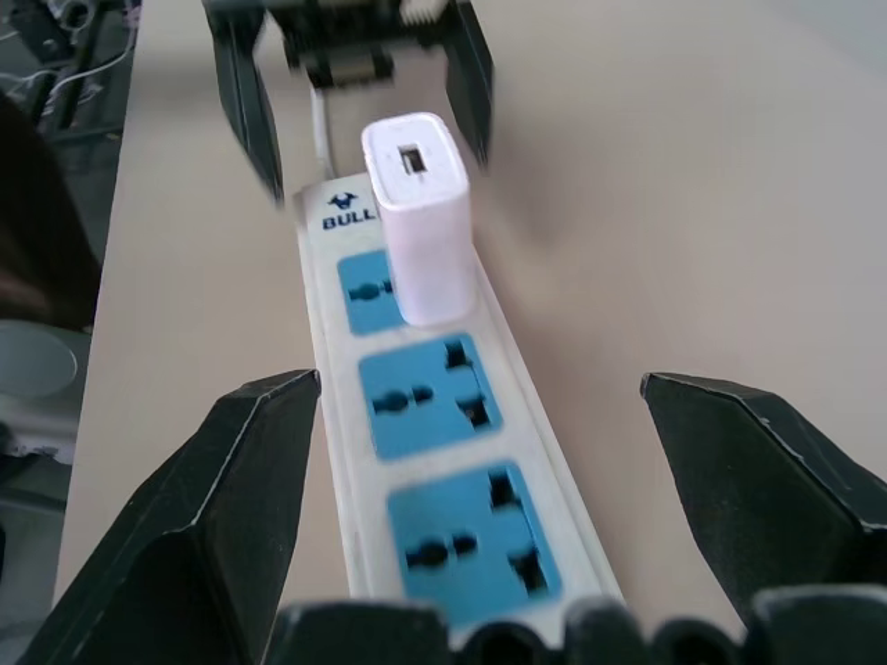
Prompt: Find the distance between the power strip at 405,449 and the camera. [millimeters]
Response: 138 mm.

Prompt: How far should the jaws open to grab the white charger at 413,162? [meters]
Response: 0.022 m.

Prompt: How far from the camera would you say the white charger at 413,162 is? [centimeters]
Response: 13.7 cm.

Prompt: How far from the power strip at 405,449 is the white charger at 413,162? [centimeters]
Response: 7.2 cm.

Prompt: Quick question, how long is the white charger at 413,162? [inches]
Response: 2.3 in.

